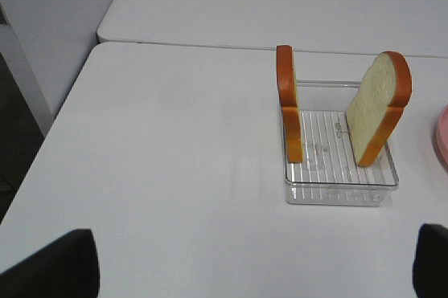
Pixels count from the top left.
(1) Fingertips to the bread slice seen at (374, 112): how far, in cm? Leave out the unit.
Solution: 41.2
